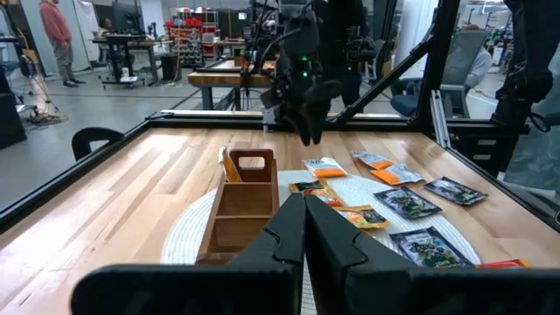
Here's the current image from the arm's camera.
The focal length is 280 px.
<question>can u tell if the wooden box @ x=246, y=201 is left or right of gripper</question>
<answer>Left.</answer>
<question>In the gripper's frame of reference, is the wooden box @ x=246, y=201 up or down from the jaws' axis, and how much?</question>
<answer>Down by 127 mm.</answer>
